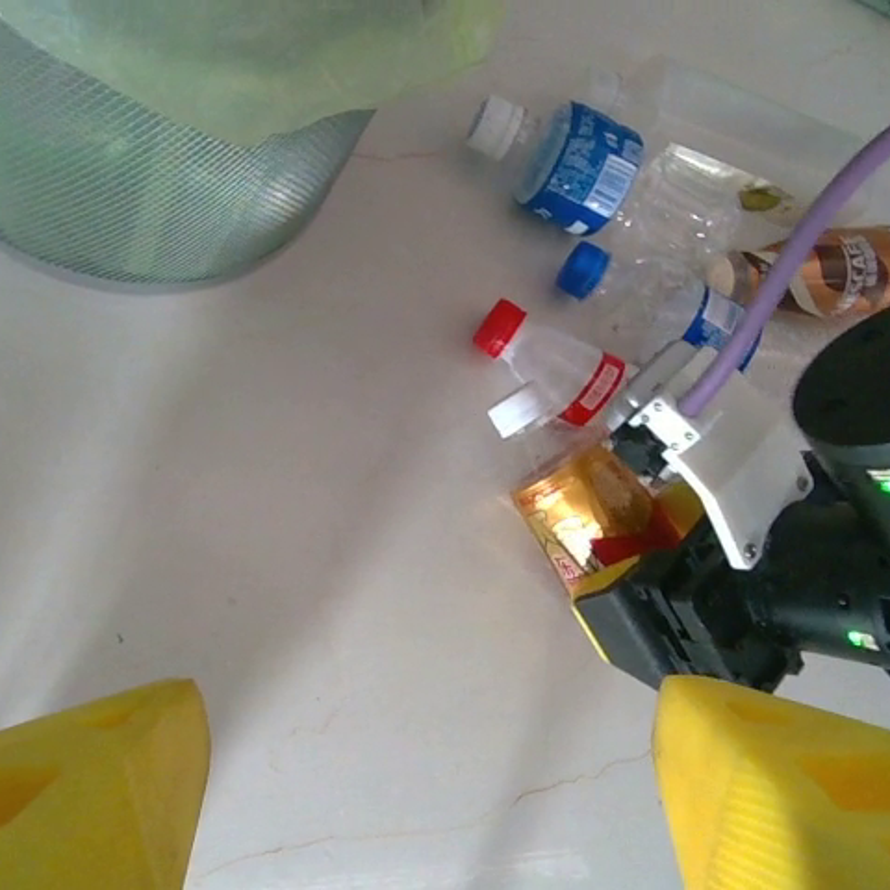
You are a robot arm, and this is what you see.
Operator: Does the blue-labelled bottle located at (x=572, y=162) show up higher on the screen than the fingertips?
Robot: Yes.
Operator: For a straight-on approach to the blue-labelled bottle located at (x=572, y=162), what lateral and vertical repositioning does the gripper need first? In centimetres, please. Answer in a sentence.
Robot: The horizontal and vertical correction to target the blue-labelled bottle located at (x=572, y=162) is 7.8 cm to the right and 4.0 cm up.
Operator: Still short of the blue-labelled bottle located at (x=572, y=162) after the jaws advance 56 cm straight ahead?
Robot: No.
